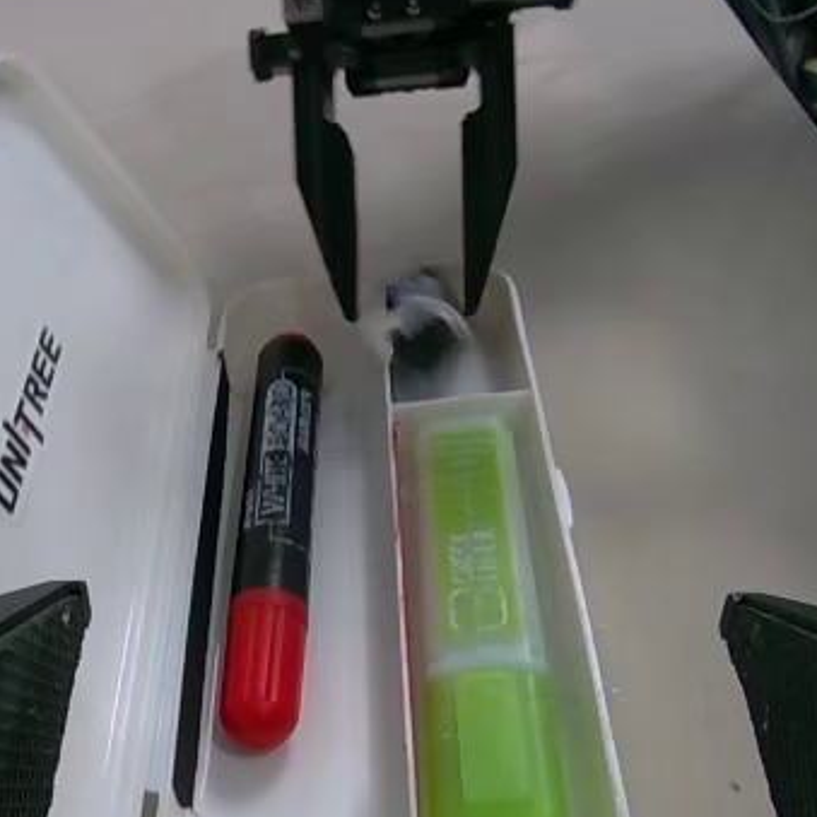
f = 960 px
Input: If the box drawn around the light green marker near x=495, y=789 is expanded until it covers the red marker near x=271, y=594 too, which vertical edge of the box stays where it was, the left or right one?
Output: Right
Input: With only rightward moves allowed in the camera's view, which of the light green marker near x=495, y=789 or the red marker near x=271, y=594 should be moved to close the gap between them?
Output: The red marker
